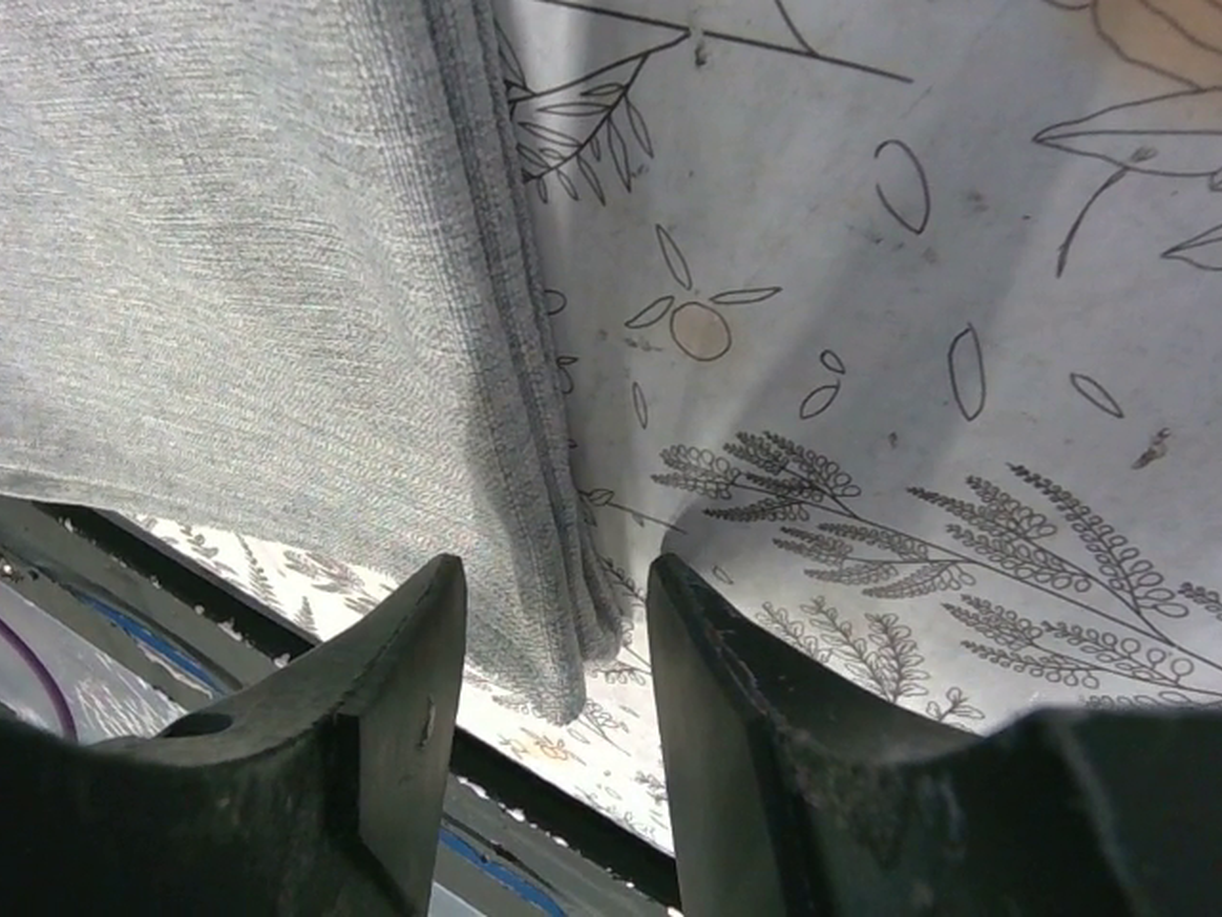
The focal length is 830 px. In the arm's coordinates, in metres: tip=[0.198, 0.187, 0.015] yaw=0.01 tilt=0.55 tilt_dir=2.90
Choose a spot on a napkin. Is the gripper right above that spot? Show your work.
Napkin: at (182, 251)
Where the gripper would land: (569, 550)
Offset right in the picture ≈ -0.089 m
Offset up in the picture ≈ 0.037 m
Picture right, in the arm's axes = (cos(yaw), sin(yaw)) = (cos(0.01), sin(0.01)) = (1.000, 0.010)
Picture up, in the arm's axes = (-sin(yaw), cos(yaw)) = (-0.010, 1.000)
Move = offset right × picture right + offset up × picture up = -0.089 × (1.000, 0.010) + 0.037 × (-0.010, 1.000) = (-0.089, 0.036) m
Goal = tip + move = (0.198, 0.187) + (-0.089, 0.036) = (0.109, 0.223) m
Length of the move = √((-0.089)² + 0.036²) = 0.096 m
Lined up (within 0.02 m)? 0.096 ≥ 0.02, so no
